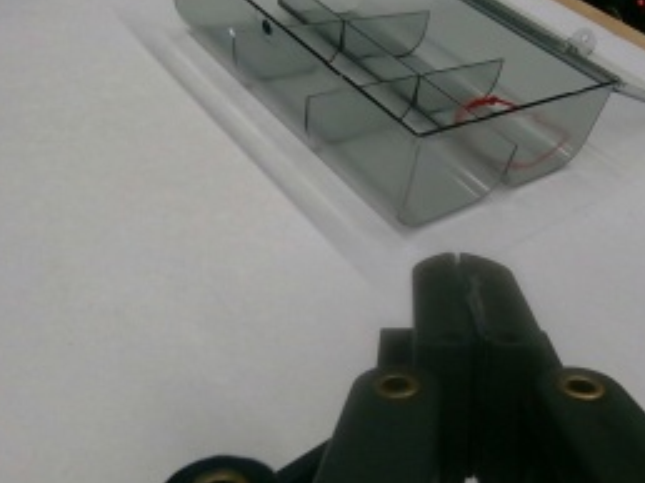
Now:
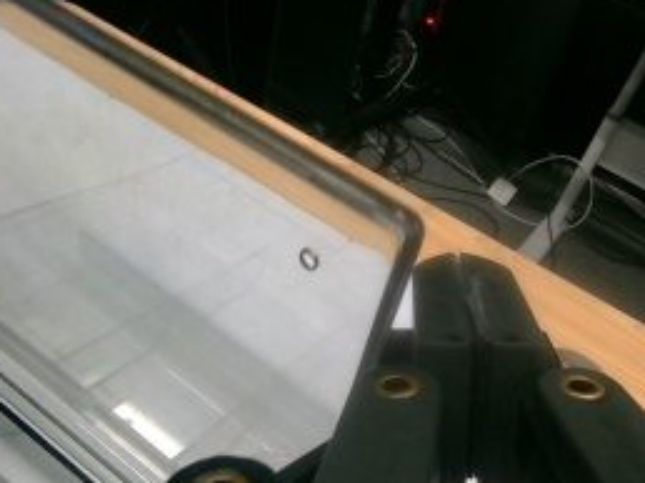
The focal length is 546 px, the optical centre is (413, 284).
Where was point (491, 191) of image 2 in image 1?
out of view
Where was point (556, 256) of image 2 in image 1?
out of view
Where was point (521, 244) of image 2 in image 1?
out of view
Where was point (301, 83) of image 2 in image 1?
hidden
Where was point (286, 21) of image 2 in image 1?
out of view
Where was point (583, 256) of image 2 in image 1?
out of view
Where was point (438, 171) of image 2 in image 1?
hidden
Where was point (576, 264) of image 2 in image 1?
out of view
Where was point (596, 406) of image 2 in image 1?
on the gripper
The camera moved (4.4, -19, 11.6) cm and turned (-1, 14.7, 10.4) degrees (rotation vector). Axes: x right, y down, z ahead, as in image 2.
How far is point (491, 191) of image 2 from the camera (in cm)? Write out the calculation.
In image 1: out of view, so can't triangulate
Depth ≈ 168.0 cm
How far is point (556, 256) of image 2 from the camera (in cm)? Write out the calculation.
In image 1: out of view, so can't triangulate
Depth ≈ 154.4 cm
